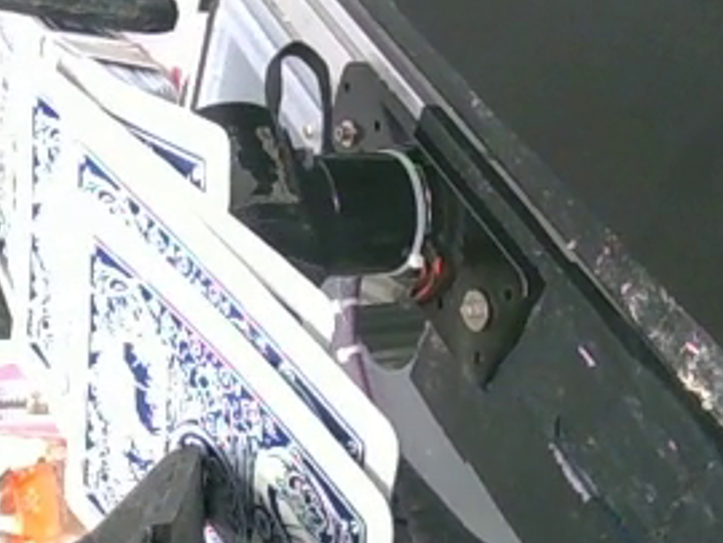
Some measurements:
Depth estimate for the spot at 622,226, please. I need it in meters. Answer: 0.43
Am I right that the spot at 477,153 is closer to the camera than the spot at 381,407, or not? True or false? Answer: True.
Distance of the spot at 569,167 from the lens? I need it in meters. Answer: 0.45
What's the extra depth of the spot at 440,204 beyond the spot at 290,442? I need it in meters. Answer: 0.40
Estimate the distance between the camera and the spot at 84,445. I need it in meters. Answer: 0.19
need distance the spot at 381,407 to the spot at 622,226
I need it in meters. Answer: 0.22
